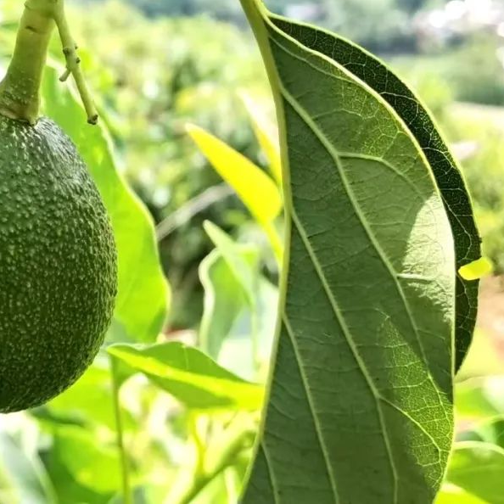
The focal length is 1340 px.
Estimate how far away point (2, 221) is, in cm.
36.1
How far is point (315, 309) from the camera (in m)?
0.371
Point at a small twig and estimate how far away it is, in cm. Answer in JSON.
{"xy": [74, 62], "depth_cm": 36.4}
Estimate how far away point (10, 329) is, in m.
0.365
